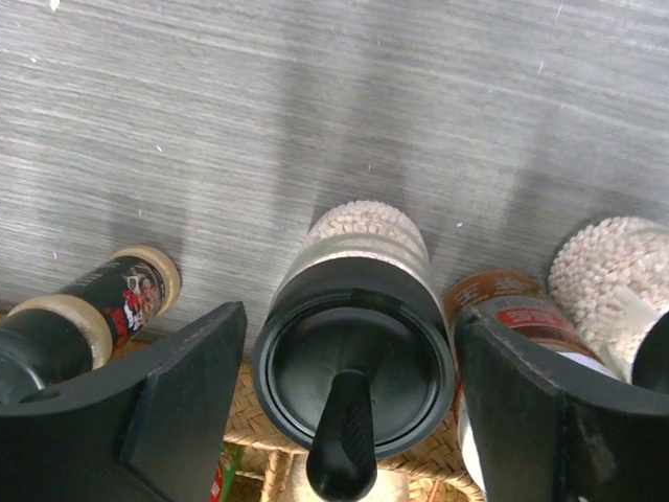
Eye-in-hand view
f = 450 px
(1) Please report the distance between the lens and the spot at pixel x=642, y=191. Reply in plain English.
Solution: I'd say 21.2 centimeters.
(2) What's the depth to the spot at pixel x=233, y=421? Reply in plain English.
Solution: That's 21.3 centimeters.
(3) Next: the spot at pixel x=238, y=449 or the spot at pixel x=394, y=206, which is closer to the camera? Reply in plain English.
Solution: Looks like the spot at pixel x=394, y=206.
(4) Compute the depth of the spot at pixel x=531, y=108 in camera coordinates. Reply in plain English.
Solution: 20.5 centimeters.
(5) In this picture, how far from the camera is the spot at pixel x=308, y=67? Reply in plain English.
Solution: Depth: 21.0 centimeters.
